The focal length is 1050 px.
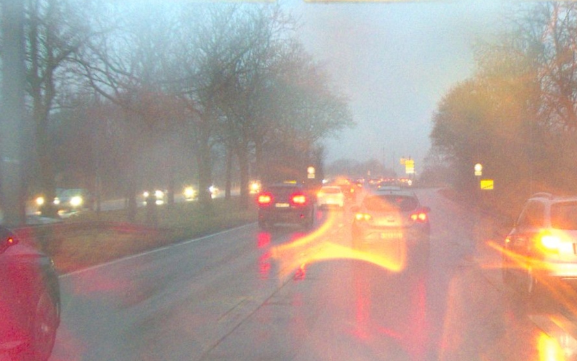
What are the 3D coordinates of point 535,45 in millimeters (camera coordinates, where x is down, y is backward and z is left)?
(-2658, -21181, -5063)

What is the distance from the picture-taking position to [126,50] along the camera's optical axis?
2179cm

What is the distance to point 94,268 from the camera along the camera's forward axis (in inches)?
849

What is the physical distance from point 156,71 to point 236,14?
195cm

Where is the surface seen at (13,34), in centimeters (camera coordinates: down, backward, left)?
(-281, -2205, 551)

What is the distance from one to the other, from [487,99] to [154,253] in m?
7.46

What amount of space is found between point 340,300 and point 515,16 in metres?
6.63

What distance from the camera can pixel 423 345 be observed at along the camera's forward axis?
21.4 m

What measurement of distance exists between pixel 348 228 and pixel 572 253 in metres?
8.40

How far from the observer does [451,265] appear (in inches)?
851

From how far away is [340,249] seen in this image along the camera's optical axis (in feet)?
73.7

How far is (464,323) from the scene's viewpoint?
69.9 ft

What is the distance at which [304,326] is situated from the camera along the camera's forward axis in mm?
21598

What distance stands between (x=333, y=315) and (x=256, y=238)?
2.20 metres

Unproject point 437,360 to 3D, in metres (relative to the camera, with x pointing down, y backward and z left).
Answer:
(3.51, -21.28, -3.04)

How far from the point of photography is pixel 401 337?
21.5m

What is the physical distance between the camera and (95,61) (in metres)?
21.8

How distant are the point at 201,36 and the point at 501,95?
20.5ft
